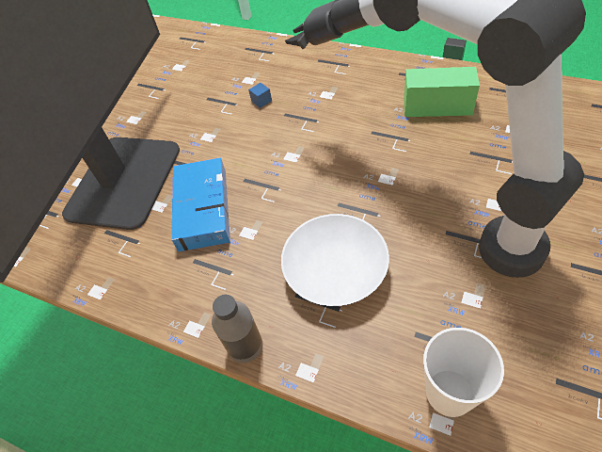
What is the distance between the camera and the cup located at column 461, row 370? Answer: 25.4 in.
What is the distance between the camera and the block located at column 440, row 91? Answer: 35.7 in.
What is the distance between the camera and the box located at column 199, row 205? Answer: 32.9 in.
